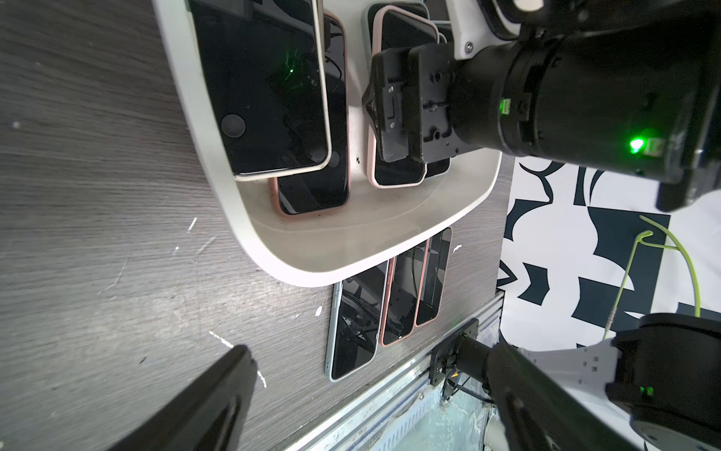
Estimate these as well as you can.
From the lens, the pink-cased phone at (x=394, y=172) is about 26.8 cm away.
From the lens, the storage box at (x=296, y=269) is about 13.3 cm away.
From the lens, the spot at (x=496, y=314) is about 71.4 cm away.
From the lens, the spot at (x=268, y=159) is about 15.8 cm away.
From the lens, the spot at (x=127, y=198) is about 14.2 cm away.
